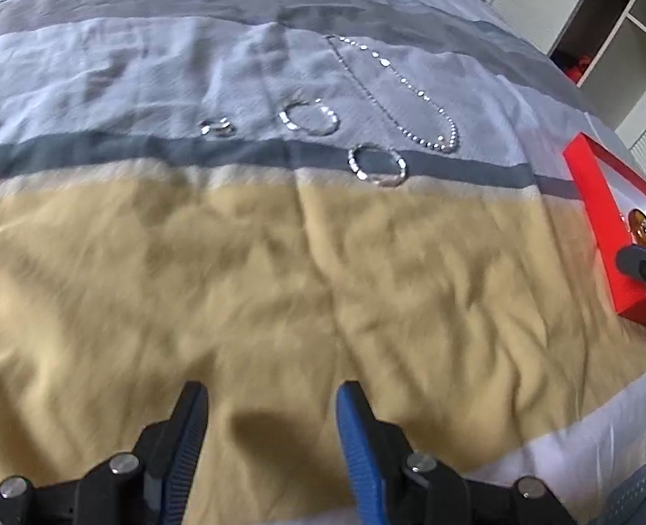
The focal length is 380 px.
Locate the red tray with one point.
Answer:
(617, 232)

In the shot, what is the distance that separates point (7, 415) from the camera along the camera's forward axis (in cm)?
9.5

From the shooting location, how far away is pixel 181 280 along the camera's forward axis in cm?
15.6

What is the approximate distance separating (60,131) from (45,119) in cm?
2.1

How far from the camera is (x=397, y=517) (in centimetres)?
6.4

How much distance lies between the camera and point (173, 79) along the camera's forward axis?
23.2 centimetres

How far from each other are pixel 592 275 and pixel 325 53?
0.30 m

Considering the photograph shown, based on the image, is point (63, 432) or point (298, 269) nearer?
point (63, 432)

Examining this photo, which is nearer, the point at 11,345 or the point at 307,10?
the point at 11,345

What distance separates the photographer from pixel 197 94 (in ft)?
0.76

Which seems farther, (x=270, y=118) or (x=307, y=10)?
(x=307, y=10)

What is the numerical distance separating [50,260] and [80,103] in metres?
0.12

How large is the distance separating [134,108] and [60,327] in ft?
0.48

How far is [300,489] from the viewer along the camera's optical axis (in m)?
0.12

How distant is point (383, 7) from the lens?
1.458 feet

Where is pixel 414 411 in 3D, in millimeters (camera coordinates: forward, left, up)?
(155, -41, -64)

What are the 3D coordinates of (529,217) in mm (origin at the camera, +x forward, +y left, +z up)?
(264, -159, 36)

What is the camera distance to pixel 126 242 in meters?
0.15
